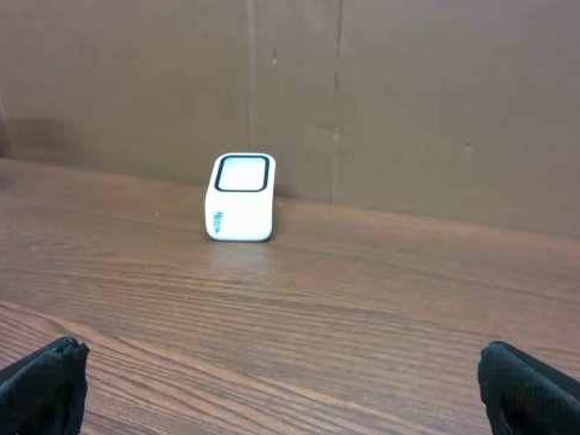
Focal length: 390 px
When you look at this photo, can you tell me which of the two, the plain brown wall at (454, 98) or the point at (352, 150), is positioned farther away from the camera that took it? The point at (352, 150).
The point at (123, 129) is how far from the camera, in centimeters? 76.6 cm.
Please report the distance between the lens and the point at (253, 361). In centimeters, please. 34.0 cm.
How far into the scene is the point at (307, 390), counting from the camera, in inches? 12.3 in.
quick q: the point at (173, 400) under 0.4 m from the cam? Yes.
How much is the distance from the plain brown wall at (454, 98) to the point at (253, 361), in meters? 0.431 m.
